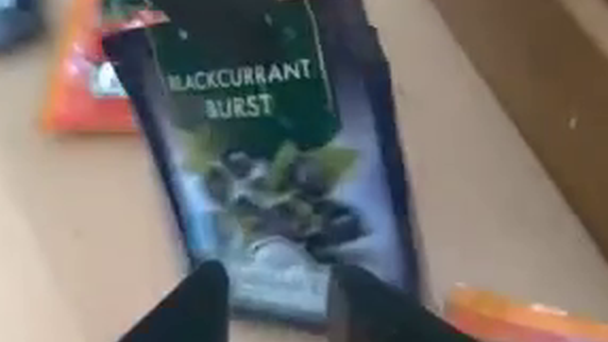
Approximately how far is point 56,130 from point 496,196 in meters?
0.131

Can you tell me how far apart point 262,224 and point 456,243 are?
0.062 metres

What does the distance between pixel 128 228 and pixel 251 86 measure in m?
0.075

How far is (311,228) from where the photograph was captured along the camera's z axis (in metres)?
0.147

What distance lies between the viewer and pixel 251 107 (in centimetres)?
13.9

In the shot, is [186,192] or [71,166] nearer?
[186,192]

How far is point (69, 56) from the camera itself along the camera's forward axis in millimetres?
223

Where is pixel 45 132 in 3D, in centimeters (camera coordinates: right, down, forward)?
(-8.2, -1.2, 21.1)

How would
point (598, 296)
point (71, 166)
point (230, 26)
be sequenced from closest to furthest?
point (230, 26)
point (598, 296)
point (71, 166)

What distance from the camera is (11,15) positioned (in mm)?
234

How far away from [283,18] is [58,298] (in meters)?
0.102

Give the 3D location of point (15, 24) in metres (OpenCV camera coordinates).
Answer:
(-0.100, -0.051, 0.232)

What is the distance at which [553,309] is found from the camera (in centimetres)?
17.5

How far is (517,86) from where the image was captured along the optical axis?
0.644 ft

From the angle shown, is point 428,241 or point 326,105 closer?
point 326,105

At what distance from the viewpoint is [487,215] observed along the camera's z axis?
0.190 metres

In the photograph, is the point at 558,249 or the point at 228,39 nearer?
the point at 228,39

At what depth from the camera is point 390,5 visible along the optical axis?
0.233 m

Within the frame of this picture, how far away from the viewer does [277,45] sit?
0.435 ft

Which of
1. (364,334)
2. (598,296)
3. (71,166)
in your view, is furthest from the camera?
(71,166)

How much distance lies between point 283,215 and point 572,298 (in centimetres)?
7.9

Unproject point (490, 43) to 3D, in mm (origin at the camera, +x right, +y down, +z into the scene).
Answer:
(51, -36, 203)

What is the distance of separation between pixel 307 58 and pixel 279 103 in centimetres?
1.1
